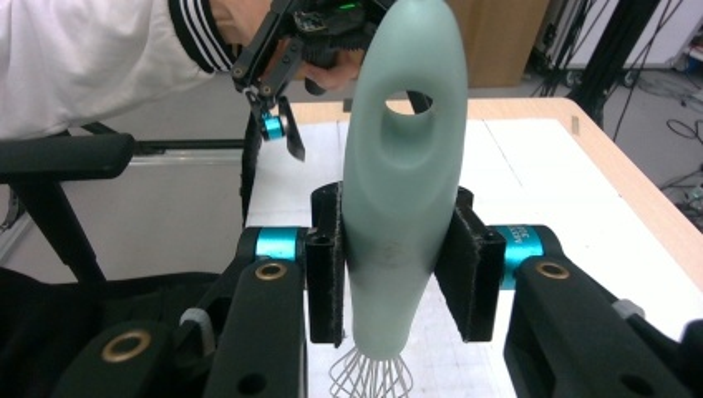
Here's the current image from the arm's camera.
How far from the camera would you say the spot at pixel [146, 304] is in millimeters? Reply in plain English.
Somewhere near 507 mm.

depth from camera for the handle at [402, 158]
Measure in millimeters. Reply in plain English. If it isn't there, say null.
73 mm or so.

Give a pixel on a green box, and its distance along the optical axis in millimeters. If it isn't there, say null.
null

